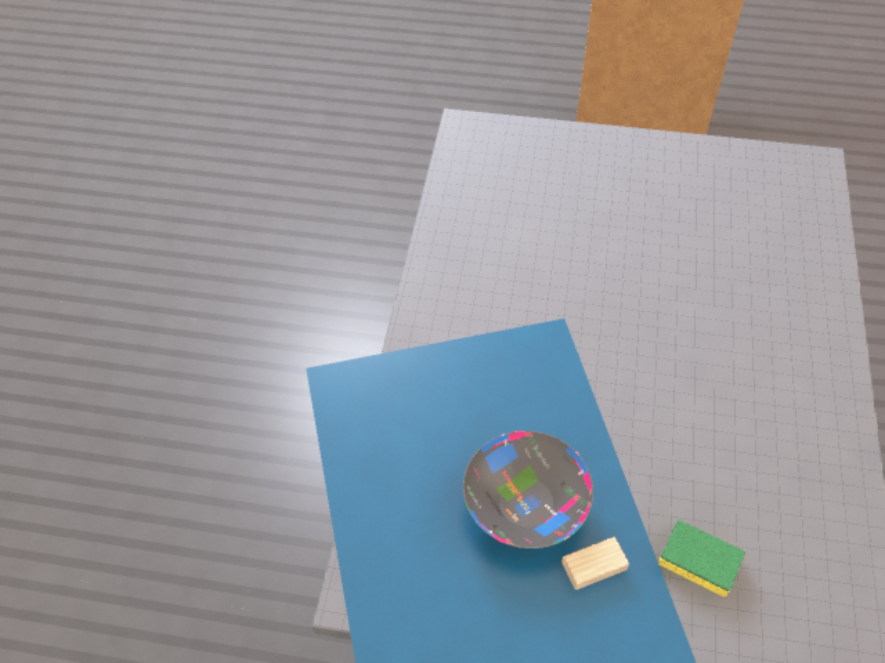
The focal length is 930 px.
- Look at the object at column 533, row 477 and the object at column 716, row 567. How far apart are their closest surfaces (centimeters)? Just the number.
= 9.8
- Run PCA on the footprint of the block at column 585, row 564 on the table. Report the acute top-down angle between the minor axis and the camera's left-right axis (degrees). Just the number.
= 70
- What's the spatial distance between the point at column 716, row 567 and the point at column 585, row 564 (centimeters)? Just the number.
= 15.5
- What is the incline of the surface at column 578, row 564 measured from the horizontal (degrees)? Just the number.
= 1
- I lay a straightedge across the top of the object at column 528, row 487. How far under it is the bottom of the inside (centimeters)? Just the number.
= 4.1
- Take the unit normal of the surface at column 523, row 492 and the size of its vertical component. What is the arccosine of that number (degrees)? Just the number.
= 0
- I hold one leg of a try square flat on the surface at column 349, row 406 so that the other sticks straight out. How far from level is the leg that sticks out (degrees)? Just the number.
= 90
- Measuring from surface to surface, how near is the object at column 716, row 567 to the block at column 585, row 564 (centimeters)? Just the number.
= 3.9
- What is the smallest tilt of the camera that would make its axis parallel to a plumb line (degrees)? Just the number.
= 36
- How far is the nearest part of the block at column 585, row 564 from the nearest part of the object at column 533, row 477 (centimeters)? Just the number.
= 2.2
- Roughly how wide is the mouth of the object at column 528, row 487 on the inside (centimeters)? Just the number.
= 15.8
